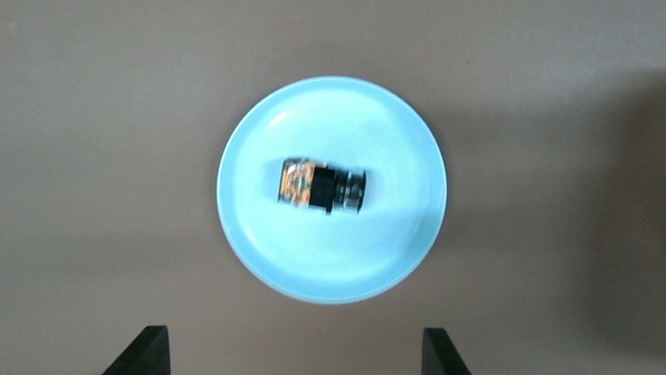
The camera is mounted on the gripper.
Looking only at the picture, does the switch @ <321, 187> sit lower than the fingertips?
no
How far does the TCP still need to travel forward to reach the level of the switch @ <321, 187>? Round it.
~0.17 m
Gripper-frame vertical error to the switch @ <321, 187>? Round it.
0.05 m up
